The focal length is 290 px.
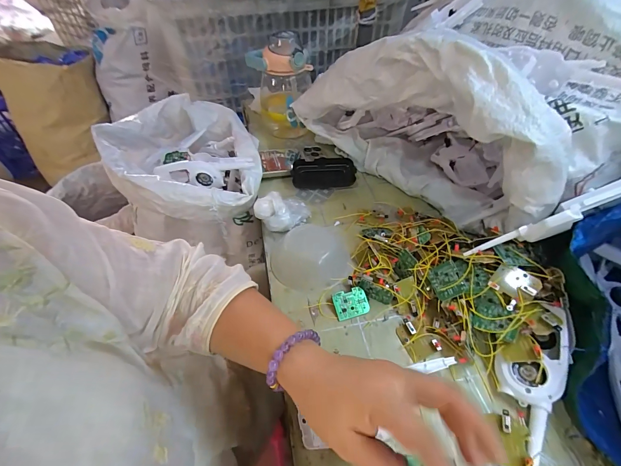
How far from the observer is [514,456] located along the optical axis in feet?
0.88

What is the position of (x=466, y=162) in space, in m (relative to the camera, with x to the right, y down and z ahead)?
(0.275, -0.124, 0.515)

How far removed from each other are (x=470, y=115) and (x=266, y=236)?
30.4 cm

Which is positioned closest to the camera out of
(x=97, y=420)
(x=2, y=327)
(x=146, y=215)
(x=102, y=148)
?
(x=2, y=327)

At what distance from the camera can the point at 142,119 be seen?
57.3cm

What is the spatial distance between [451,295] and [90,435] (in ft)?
1.14

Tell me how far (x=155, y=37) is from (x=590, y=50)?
3.963ft

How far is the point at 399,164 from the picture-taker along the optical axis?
52.1cm

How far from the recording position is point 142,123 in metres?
0.57

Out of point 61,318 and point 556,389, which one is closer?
point 61,318

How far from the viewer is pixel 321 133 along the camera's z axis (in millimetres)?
562

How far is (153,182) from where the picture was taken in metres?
0.45

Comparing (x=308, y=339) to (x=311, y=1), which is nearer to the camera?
(x=308, y=339)

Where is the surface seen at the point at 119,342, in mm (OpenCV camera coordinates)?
(-161, 93, 248)

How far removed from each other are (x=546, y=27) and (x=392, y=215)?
290 mm

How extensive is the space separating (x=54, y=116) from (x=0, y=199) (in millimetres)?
1349

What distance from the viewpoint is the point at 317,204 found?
0.50m

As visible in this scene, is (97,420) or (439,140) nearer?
(97,420)

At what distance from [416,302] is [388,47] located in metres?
0.31

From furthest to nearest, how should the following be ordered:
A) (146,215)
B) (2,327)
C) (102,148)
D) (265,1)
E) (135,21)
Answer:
1. (135,21)
2. (265,1)
3. (146,215)
4. (102,148)
5. (2,327)

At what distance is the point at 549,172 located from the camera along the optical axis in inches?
11.12

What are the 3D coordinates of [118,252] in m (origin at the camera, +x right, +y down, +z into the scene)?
(-0.166, 0.017, 0.254)

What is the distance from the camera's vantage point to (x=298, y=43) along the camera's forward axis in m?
0.54
